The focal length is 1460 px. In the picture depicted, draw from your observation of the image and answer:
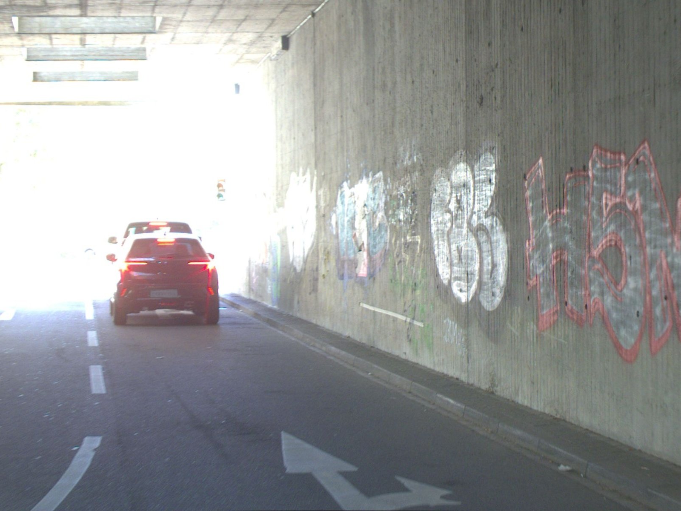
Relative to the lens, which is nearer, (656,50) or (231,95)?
(656,50)

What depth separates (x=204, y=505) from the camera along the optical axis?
28.4 ft

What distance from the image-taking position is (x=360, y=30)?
19945 mm

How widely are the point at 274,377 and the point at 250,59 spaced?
12.9 metres

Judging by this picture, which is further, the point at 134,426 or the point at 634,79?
the point at 134,426

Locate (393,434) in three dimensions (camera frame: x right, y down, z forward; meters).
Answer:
(0.42, 1.42, 11.67)

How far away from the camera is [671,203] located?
9.21 metres

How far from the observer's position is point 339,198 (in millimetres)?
21750

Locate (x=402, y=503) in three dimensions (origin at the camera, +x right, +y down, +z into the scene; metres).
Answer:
(0.37, 1.48, 8.76)

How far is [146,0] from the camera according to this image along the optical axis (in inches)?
829

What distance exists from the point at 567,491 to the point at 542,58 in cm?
405

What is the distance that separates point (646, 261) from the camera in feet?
31.7

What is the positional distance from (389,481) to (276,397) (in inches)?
200

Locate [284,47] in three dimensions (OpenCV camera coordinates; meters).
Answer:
(-1.01, -3.74, 26.44)

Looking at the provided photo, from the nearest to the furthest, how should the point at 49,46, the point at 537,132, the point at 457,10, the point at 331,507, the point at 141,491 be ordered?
1. the point at 331,507
2. the point at 141,491
3. the point at 537,132
4. the point at 457,10
5. the point at 49,46

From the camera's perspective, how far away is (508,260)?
12861mm

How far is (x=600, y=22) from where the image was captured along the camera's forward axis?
10463 mm

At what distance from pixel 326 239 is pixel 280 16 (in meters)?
3.50

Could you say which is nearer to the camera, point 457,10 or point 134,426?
point 134,426

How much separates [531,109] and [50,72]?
1900cm

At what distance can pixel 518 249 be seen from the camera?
12.5 m

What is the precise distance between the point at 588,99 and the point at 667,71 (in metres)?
1.45

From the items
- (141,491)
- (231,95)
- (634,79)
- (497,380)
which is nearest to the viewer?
(141,491)
